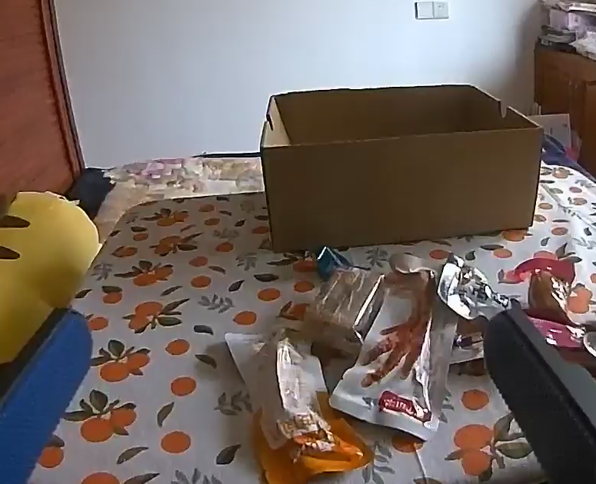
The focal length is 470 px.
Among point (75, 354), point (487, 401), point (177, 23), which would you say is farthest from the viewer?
point (177, 23)

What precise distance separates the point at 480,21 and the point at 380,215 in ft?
6.68

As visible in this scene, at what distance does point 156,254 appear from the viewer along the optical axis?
1.721 feet

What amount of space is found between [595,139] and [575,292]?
1.79m

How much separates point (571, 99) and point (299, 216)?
78.27 inches

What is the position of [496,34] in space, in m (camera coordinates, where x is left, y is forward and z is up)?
(-1.012, 2.067, 1.013)

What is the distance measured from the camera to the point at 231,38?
202.7 cm

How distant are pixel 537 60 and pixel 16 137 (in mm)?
2340

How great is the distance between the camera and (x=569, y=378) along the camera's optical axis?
0.261 ft

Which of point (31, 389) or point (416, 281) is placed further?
point (416, 281)

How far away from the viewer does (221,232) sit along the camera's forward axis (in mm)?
561

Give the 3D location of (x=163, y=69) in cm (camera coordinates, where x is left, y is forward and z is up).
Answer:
(64.2, 207.3, 80.7)

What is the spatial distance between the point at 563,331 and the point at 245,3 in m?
2.04

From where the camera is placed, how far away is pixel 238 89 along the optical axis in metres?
2.15

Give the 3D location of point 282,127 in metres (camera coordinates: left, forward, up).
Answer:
(0.021, 0.644, 0.158)

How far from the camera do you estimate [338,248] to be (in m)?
0.51

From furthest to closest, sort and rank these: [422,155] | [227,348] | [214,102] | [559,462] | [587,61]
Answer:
[214,102] > [587,61] > [422,155] > [227,348] > [559,462]

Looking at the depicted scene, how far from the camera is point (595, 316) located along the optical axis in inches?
13.80

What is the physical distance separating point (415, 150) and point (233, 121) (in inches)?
74.38

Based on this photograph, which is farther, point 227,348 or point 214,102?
point 214,102

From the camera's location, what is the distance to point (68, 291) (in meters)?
0.67

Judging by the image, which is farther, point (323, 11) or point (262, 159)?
point (323, 11)

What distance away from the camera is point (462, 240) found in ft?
1.65
